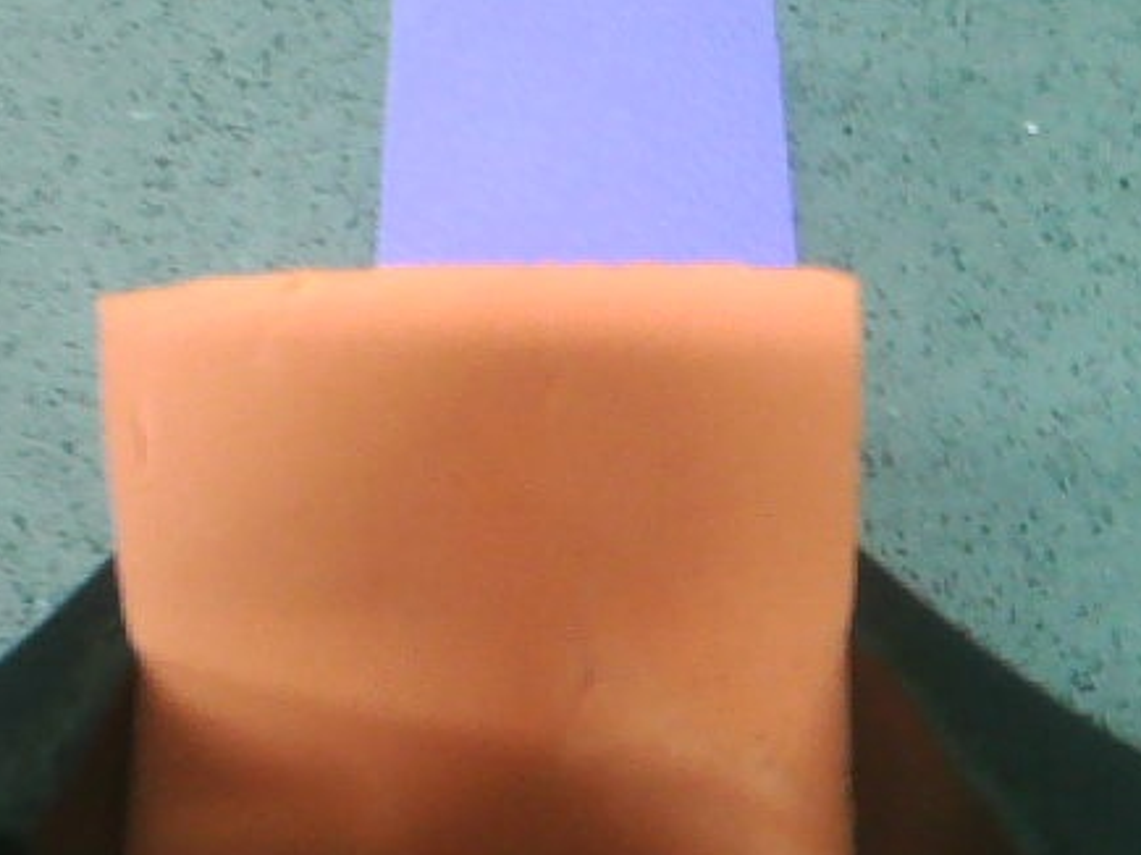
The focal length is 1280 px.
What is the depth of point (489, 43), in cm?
19.9
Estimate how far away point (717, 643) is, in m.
0.092
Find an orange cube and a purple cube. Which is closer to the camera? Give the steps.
Orange cube: pixel (483, 609), depth ~ 9.1 cm
Purple cube: pixel (588, 103), depth ~ 19.5 cm
Depths: 9.1 < 19.5
Closer to the camera: orange cube
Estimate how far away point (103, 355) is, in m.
0.097
